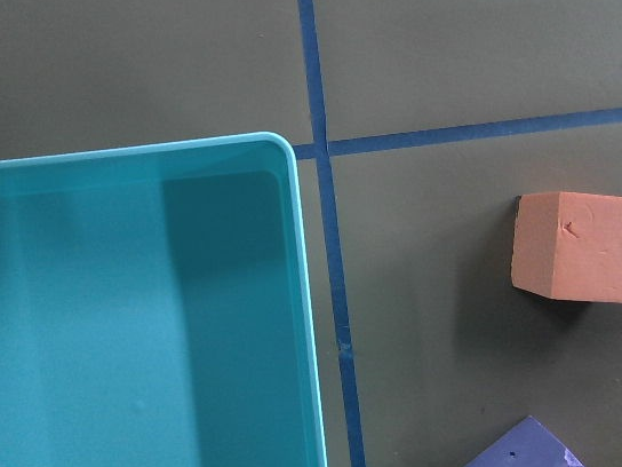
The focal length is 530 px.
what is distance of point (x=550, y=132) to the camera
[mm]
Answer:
362
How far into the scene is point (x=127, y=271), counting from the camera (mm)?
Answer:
356
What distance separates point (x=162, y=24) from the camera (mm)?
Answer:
350
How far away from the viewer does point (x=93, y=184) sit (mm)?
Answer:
346
